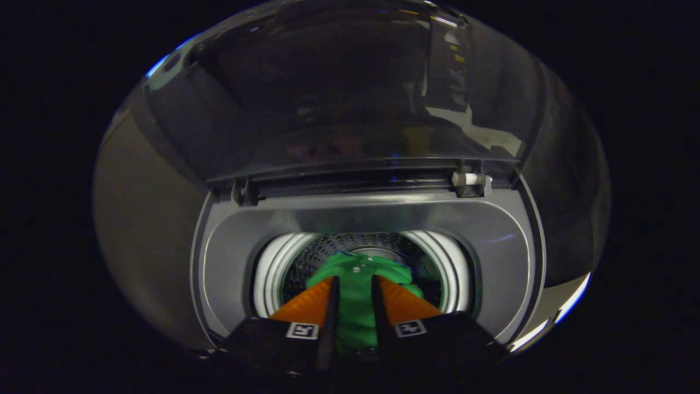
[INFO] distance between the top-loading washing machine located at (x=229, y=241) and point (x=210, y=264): 42 mm
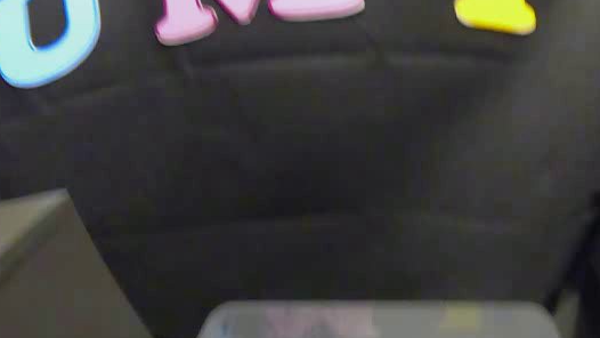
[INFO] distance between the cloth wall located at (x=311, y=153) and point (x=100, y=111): 428 mm
